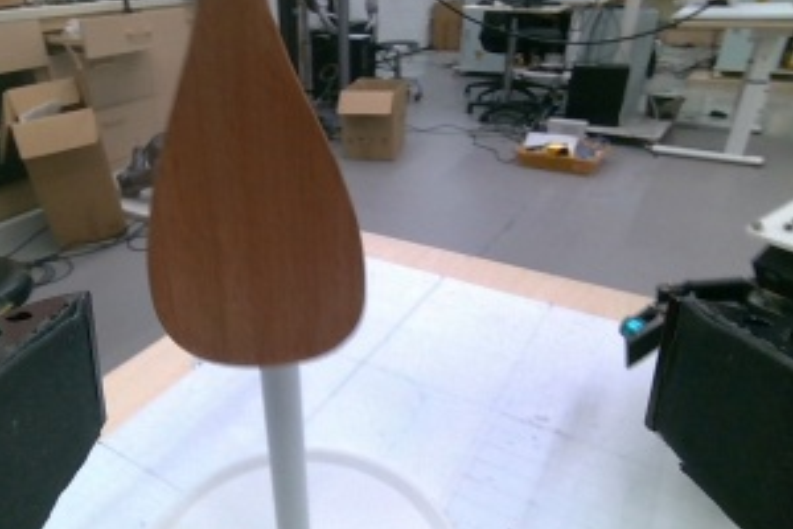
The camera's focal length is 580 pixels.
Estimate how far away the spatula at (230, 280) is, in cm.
21.4
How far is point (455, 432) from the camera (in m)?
0.461
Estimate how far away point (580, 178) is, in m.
2.771
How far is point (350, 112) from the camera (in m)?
2.996
